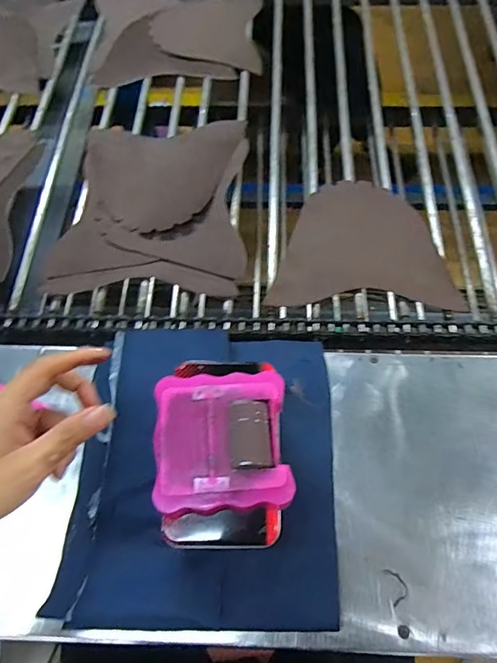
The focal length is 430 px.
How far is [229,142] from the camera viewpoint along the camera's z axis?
69.3cm

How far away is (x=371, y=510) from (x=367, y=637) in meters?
0.11

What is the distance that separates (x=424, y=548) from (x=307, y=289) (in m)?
0.33

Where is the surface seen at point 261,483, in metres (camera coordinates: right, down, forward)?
(0.010, 0.117, 0.329)

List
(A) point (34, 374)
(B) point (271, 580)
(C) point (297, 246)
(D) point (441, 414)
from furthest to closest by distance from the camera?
(C) point (297, 246) → (D) point (441, 414) → (B) point (271, 580) → (A) point (34, 374)

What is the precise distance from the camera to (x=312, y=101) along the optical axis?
2.468ft

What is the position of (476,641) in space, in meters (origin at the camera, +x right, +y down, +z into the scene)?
(0.206, 0.279, 0.379)

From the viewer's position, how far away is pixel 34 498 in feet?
2.14

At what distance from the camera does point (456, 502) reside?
0.44m

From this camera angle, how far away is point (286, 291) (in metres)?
0.58

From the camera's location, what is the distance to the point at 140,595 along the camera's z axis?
1.319 ft

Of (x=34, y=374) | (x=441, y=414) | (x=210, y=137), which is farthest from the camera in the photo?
(x=210, y=137)

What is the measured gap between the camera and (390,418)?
478 mm

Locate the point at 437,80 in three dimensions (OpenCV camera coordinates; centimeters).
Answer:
(33.0, -43.7, 77.0)

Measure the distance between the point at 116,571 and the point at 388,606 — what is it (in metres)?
0.26

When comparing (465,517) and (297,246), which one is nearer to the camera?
(465,517)

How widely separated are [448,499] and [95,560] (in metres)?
0.36

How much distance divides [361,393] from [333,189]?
316 millimetres

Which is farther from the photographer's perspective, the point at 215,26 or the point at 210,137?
the point at 215,26

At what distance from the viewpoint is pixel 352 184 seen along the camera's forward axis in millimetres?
647

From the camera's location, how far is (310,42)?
2.715ft

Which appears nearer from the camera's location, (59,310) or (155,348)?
(155,348)

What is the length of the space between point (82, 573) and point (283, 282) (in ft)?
1.31
